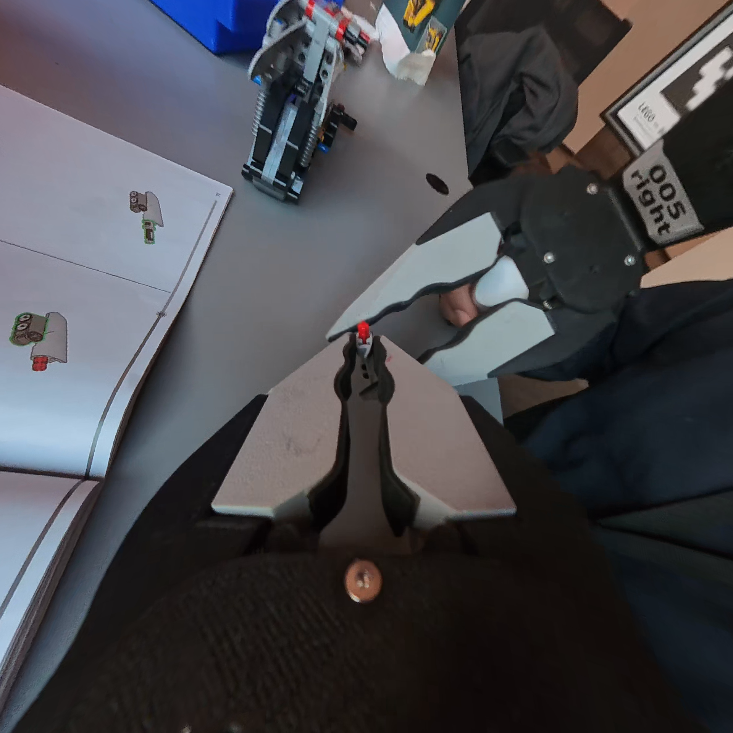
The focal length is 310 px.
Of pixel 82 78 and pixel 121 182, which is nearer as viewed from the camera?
pixel 121 182

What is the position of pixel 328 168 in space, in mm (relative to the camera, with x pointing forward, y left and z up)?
(282, 35, 182)

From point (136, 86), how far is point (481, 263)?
268mm

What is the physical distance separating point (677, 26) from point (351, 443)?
5470 mm

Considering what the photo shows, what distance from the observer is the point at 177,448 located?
133mm

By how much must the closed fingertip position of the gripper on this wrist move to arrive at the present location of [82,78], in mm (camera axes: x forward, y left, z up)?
(44, 181, 168)

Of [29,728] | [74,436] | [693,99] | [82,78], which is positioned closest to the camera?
[29,728]

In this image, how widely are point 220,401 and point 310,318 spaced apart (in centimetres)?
7.6

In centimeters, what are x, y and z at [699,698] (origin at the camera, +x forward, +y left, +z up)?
(15.6, -16.9, -16.8)

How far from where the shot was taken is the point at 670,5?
3049mm

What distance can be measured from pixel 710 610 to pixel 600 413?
0.137 m

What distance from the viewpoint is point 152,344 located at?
13.6cm

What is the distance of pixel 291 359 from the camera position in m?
0.178

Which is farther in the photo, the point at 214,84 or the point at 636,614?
the point at 214,84

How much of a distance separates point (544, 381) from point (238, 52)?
47.3 centimetres

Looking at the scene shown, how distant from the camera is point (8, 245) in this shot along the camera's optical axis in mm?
135

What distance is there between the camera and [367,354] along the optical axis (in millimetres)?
139

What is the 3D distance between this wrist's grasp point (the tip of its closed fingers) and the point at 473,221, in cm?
7.8

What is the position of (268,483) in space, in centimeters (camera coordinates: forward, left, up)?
(6.9, 2.2, -2.6)

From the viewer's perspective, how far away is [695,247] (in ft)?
7.956

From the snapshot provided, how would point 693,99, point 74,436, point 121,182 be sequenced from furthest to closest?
point 693,99 > point 121,182 > point 74,436

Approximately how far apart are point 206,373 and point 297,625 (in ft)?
0.434

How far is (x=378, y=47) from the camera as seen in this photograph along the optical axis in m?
0.503

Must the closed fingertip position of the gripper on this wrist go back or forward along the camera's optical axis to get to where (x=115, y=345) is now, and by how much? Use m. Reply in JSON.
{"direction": "back", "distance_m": 0.024}

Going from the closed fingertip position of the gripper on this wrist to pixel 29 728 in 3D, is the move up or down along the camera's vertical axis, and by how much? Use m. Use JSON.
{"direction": "down", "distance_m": 0.061}

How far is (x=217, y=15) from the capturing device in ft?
0.814

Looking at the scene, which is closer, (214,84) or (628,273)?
(628,273)
